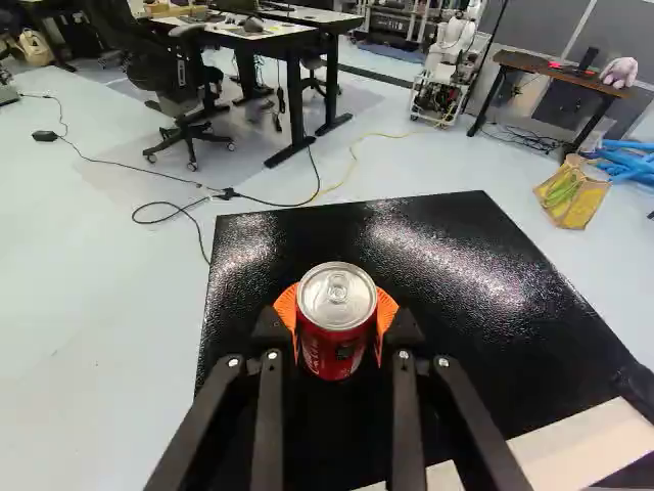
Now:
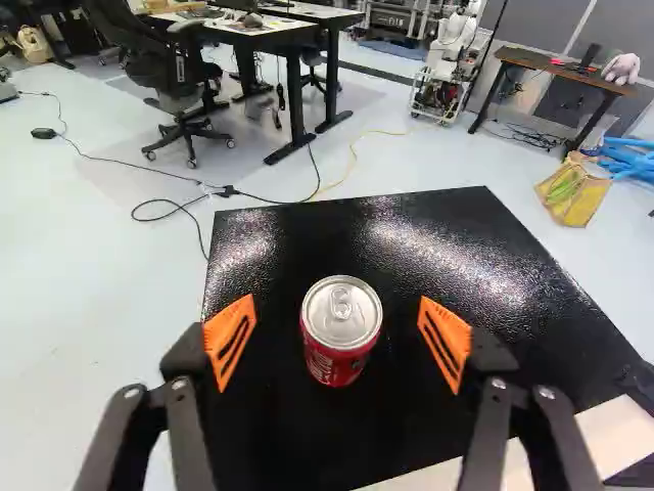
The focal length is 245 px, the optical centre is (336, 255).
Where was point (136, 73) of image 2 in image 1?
[137, 76]
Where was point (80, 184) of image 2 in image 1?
[81, 187]
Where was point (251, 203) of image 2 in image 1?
[252, 205]
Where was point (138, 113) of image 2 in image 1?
[139, 115]
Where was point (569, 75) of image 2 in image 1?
[567, 78]
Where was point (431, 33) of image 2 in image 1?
[430, 36]
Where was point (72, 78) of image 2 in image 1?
[73, 80]
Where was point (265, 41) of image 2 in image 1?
[265, 45]
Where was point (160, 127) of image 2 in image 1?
[161, 130]
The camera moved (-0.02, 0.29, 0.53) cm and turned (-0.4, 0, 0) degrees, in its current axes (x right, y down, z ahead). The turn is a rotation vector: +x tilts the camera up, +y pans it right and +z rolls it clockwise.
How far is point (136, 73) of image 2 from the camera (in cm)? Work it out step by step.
In image 1: (137, 76)
Lens distortion: small
Corrected for the turn = (137, 76) rotated by (0.4, 0, 0) degrees = (136, 73)
Parallax in x = 136 − 136 = 0 px, too small to triangulate
Depth by eye ≈ 144.6 cm
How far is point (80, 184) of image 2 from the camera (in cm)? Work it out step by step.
In image 1: (81, 187)
Lens distortion: too large to triangulate
Depth by eye ≈ 157.8 cm
